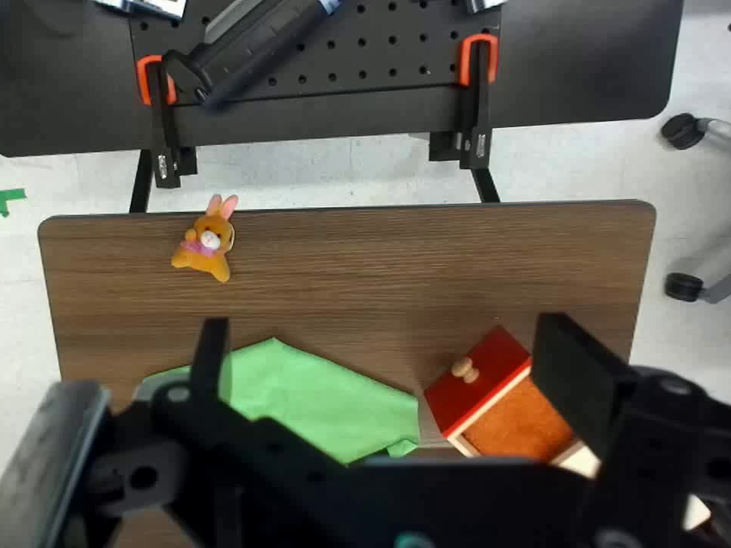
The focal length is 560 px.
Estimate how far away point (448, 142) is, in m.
0.530
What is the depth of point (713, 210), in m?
1.252
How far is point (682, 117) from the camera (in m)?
1.176
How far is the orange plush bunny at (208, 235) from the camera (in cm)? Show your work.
Actual size ~ 4.8 cm
Edge pixels: (185, 233), (234, 239)
Apparent size = sqrt((234 - 185)**2 + (239 - 233)**2) = 49 px
Depth = focal length * actual size / apparent size = 560 * 4.8 / 49 = 54.9 cm
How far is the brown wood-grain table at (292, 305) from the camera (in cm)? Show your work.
Actual size ~ 64.5 cm
Edge pixels: (52, 315), (640, 292)
Apparent size = sqrt((640 - 52)**2 + (315 - 292)**2) = 588 px
Depth = focal length * actual size / apparent size = 560 * 64.5 / 588 = 61.4 cm
